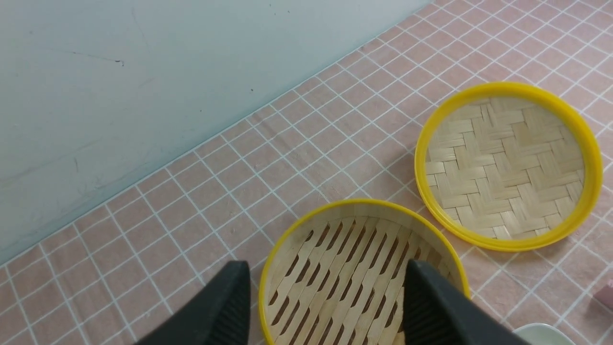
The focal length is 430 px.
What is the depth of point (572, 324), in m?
0.485
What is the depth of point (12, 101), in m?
0.449
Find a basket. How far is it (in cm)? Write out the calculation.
Pixel: (509, 164)
Edge pixels: (508, 82), (508, 250)
Apparent size = 250 - 82 = 168 px
Physical size ≈ 22.7 cm
Distance = focal length * physical size / apparent size = 430 * 22.7 / 168 = 58.1 cm
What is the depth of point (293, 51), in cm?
67.0
